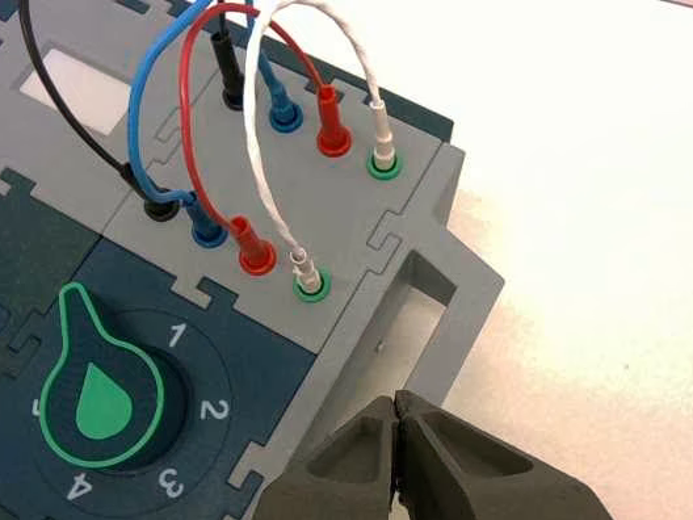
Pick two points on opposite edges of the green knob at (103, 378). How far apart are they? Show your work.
True size ≈ 4.1 cm
Edge pixels: (45, 437), (137, 345)
Size in the image = √((137 − 45)² + (437 − 345)²) = 130 px
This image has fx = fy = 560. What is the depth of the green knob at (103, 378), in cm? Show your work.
Distance = focal length × true size ÷ size in the image = 560 × 4.1 ÷ 130 = 17.7 cm
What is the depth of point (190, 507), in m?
0.190
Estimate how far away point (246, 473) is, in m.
0.193
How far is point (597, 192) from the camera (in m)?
0.308
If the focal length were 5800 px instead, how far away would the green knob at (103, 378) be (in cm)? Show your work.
Distance = focal length × true size ÷ size in the image = 5800 × 4.1 ÷ 130 = 182.9 cm
